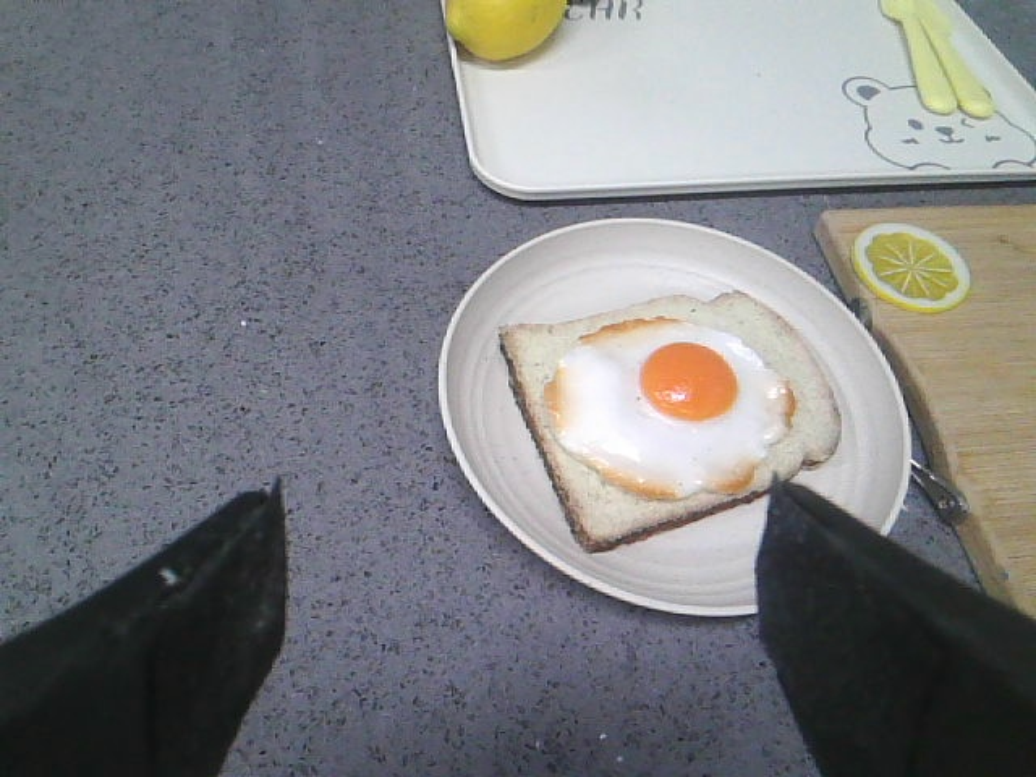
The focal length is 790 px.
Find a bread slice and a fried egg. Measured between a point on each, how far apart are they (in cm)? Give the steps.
Bread slice: pixel (606, 513), depth ~ 30.8 cm
Fried egg: pixel (664, 403), depth ~ 33.1 cm
Gap in the image plane ~ 4.9 cm
Depth gap = 33.1 - 30.8 = 2.3 cm
Straight-line distance = sqrt(gap in the image plane**2 + depth gap**2) = sqrt(4.9**2 + 2.3**2) = 5.4 cm
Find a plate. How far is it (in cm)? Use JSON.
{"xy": [588, 267], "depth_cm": 39.5}
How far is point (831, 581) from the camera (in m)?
0.088
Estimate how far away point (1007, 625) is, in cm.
7.2
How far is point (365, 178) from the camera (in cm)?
43.5
